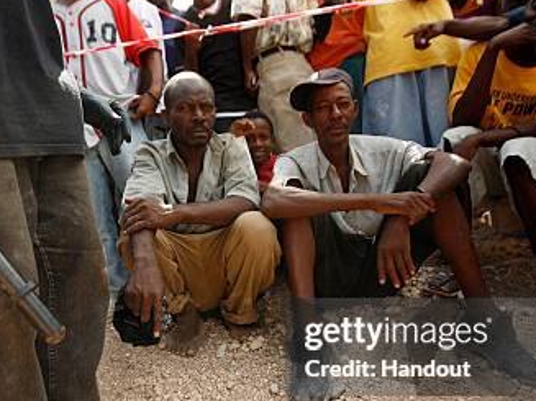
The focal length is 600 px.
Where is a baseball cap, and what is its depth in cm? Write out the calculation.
Location: (317, 82)
Edge pixels: (289, 100), (348, 74)
Apparent size = √((348 - 289)² + (100 - 74)²) = 64 px
Real size ≈ 19.6 cm
Depth = focal length · real size / apparent size = 600 · 19.6 / 64 = 183.8 cm
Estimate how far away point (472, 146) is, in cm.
199.2
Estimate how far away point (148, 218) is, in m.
1.722
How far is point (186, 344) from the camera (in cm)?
178.6
